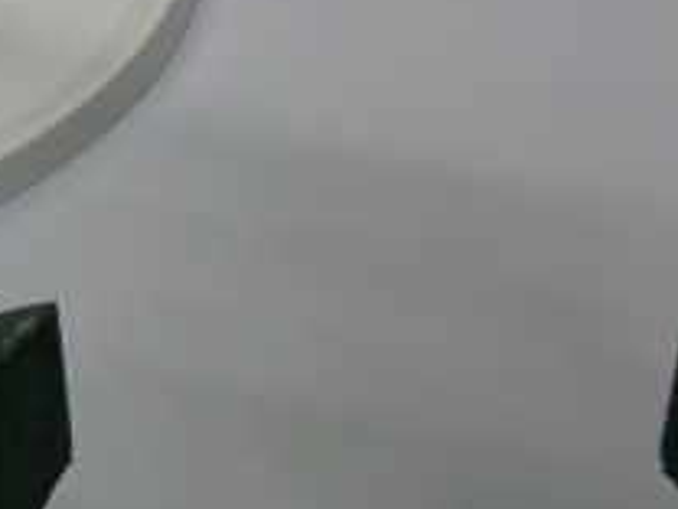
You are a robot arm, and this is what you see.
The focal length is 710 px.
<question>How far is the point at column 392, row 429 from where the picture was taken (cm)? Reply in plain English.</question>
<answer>Looking through the camera, the point at column 392, row 429 is about 13.2 cm away.</answer>
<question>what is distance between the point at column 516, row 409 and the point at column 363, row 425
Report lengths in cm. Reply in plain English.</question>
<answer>Measured in 3D, the distance from the point at column 516, row 409 to the point at column 363, row 425 is 2.9 cm.</answer>
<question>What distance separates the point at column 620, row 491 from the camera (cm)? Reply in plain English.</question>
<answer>The point at column 620, row 491 sits 12.6 cm from the camera.</answer>
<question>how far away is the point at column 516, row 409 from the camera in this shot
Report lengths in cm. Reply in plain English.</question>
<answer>The point at column 516, row 409 is at a depth of 13.5 cm.</answer>
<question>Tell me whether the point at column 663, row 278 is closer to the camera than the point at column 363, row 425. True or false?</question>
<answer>False</answer>
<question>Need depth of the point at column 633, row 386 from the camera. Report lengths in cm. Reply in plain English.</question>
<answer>From the viewpoint of this photo, the point at column 633, row 386 is 13.8 cm away.</answer>
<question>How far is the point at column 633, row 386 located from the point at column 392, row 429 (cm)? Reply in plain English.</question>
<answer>The vector from the point at column 633, row 386 to the point at column 392, row 429 has a length of 4.8 cm.</answer>
